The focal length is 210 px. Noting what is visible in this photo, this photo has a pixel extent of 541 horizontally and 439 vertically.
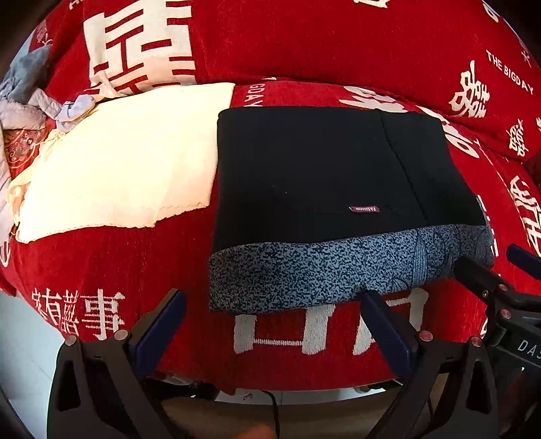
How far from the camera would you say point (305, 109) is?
183mm

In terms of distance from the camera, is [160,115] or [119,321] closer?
[119,321]

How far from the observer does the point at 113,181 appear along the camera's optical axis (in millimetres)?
227

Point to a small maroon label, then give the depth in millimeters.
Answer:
[364, 209], 130 millimeters

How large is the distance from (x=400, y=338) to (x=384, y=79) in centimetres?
49.5

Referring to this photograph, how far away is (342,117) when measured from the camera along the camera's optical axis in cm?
17.5

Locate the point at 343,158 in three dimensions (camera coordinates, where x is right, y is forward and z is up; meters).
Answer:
(0.056, 0.151, 0.057)

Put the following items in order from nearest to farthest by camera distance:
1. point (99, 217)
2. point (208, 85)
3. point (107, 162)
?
point (99, 217), point (107, 162), point (208, 85)

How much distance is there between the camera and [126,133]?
0.886ft

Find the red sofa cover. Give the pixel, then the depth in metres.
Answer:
[112, 257], 0.186 metres

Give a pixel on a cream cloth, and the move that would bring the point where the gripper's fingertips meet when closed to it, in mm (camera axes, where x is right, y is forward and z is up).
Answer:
(128,159), offset (-214, 114, 141)

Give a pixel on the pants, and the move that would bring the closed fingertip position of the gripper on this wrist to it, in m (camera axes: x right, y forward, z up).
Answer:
[325,176], offset (0.038, 0.013, 0.074)

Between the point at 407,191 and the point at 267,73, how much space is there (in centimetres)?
39.2

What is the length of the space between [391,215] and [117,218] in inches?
11.12

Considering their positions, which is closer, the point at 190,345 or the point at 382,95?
the point at 190,345

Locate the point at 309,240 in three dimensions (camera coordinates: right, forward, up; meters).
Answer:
(0.021, 0.116, -0.006)

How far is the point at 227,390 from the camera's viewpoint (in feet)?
0.503

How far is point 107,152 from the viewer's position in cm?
25.1

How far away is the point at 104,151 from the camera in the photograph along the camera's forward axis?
25.2 centimetres

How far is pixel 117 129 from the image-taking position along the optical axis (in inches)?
10.87

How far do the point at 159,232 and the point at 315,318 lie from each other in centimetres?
17.8
